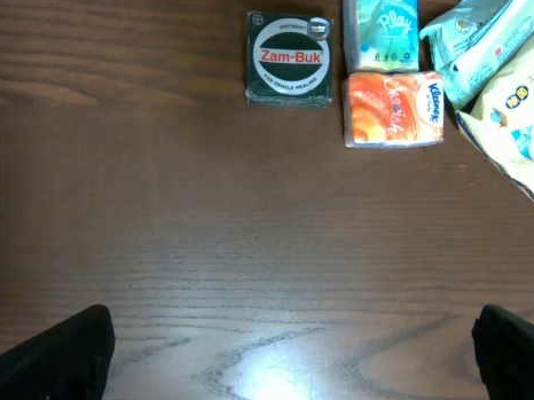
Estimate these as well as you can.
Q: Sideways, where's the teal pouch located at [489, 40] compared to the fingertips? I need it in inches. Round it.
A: Probably 6 inches to the right.
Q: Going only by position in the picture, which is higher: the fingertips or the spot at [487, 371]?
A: The fingertips are higher in the picture.
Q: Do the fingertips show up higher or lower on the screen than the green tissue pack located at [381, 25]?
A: In the 2D image, the fingertips appear lower than the green tissue pack located at [381, 25].
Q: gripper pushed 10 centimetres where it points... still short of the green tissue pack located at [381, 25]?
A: Yes
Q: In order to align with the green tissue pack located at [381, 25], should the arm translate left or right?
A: From what I can see, right.
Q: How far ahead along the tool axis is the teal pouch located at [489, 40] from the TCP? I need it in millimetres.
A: 226 millimetres.
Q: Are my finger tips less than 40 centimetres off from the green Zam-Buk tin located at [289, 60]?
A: Yes
